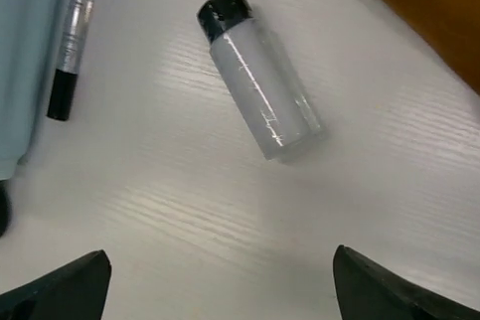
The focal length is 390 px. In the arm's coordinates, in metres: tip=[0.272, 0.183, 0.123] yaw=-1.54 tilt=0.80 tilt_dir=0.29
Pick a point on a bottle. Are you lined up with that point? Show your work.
Bottle: pixel (263, 84)
Going straight down, the gripper lands at: (269, 220)
Error right in the image ≈ 0.002 m
Error up in the image ≈ 0.078 m
Image right, in the arm's axes = (cos(yaw), sin(yaw)) = (cos(-1.54), sin(-1.54)) = (0.031, -1.000)
Image up, in the arm's axes = (-sin(yaw), cos(yaw)) = (1.000, 0.031)
Move = error right × image right + error up × image up = 0.002 × (0.031, -1.000) + 0.078 × (1.000, 0.031) = (0.078, 0.000) m
New position = tip + move = (0.272, 0.183) + (0.078, 0.000) = (0.350, 0.183) m
Distance to move = √(0.078² + 0.000²) = 0.078 m
Lined up (within 0.02 m)? 0.078 ≥ 0.02, so no
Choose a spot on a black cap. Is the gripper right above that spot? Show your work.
Black cap: pixel (226, 13)
Going straight down, the gripper lands at: (269, 220)
Error right in the image ≈ -0.016 m
Error up in the image ≈ 0.115 m
Image right, in the arm's axes = (cos(yaw), sin(yaw)) = (cos(-1.54), sin(-1.54)) = (0.031, -1.000)
Image up, in the arm's axes = (-sin(yaw), cos(yaw)) = (1.000, 0.031)
Move = error right × image right + error up × image up = -0.016 × (0.031, -1.000) + 0.115 × (1.000, 0.031) = (0.115, 0.020) m
New position = tip + move = (0.272, 0.183) + (0.115, 0.020) = (0.387, 0.203) m
Distance to move = √(0.115² + 0.020²) = 0.117 m
Lined up (within 0.02 m)? 0.117 ≥ 0.02, so no
